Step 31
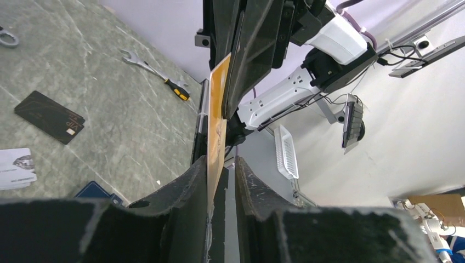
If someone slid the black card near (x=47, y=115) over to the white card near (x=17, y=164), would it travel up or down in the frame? down
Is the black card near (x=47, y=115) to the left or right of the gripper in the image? left
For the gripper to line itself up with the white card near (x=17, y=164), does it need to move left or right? left
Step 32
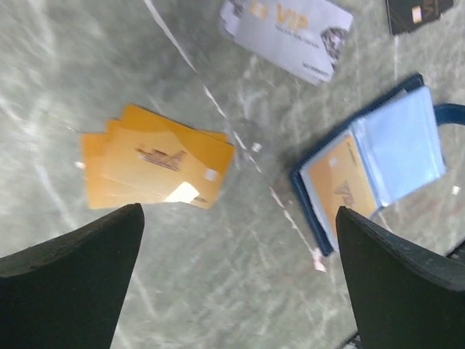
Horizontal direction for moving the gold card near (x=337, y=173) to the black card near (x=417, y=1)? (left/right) right
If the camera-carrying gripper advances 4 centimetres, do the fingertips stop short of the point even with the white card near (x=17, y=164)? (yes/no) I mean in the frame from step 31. yes
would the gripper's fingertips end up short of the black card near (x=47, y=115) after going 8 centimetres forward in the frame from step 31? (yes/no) yes
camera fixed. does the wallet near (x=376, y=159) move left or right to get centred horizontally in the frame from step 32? left
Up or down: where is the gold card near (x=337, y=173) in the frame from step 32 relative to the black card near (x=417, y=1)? down
